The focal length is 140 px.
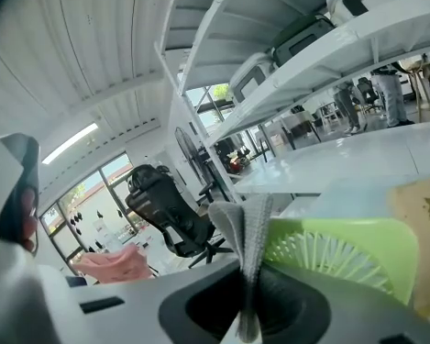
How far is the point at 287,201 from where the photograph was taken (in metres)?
1.37

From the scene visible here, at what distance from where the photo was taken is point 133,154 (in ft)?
11.72

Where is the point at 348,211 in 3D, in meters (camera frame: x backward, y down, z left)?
(-0.193, 0.077, -0.274)

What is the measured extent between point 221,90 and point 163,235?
5.23m

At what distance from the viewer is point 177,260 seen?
1.89m

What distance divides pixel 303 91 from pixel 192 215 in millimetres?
1200

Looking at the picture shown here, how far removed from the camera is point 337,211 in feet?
0.71

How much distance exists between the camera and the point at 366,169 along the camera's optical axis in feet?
0.87

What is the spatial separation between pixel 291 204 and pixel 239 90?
1089mm

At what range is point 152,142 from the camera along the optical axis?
3.83 metres

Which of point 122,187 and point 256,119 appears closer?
point 256,119

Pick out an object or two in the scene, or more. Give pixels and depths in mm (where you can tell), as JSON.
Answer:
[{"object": "folded grey woven cloth", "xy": [246, 227], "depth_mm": 92}, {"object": "ribbed lime-green plastic fan", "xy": [353, 253]}]

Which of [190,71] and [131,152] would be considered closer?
[190,71]

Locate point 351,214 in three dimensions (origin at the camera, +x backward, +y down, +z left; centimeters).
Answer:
(-18.2, 7.9, -27.0)

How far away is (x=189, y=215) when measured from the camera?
110.5 cm

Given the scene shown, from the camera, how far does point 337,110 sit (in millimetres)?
2769

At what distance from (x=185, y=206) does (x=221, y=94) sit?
500.1 cm

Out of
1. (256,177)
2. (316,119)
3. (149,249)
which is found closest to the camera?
(256,177)
